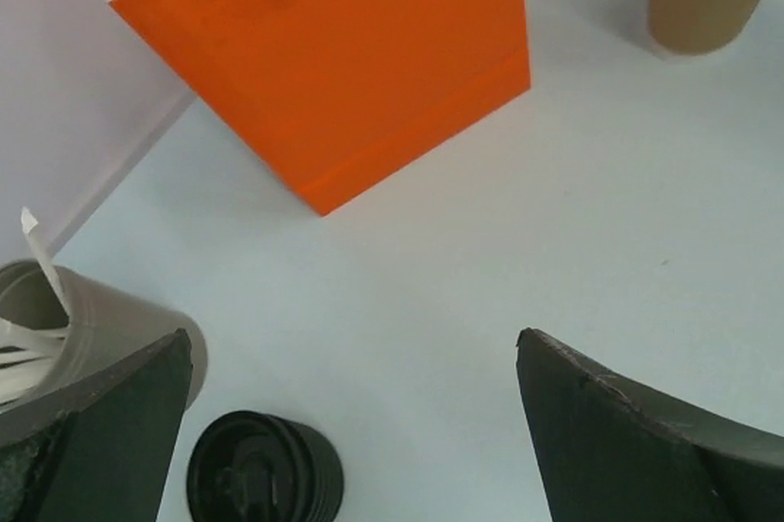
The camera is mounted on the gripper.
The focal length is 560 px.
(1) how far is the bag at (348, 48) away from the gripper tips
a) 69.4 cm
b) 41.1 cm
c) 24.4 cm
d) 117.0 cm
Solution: c) 24.4 cm
